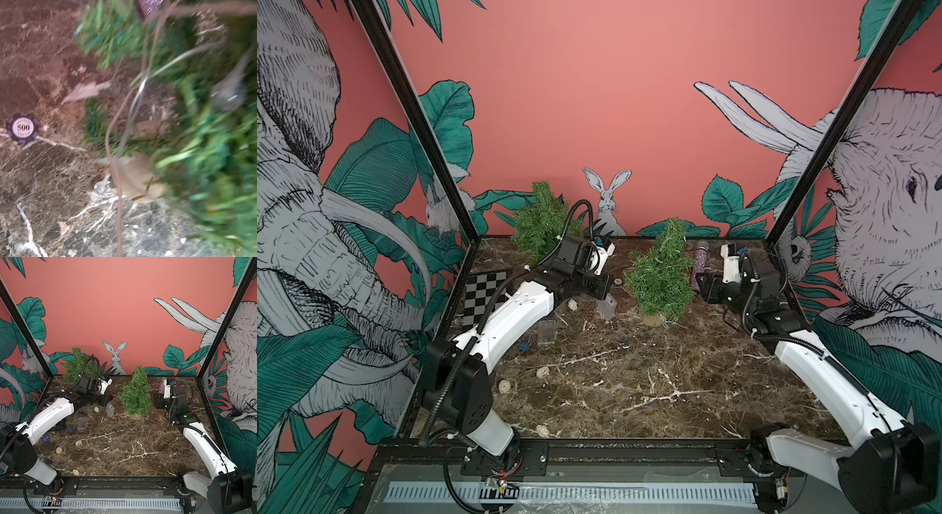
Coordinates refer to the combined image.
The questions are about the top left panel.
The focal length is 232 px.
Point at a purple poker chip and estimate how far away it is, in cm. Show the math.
Pixel: (22, 127)
Edges: (12, 116), (35, 139)
Apparent size = sqrt((35 - 12)^2 + (139 - 116)^2) = 33 px
Real size ≈ 4.2 cm
Distance = focal length * real size / apparent size = 232 * 4.2 / 33 = 29.5 cm
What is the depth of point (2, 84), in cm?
32.4
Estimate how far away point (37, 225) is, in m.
0.277
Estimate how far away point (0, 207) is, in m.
0.273
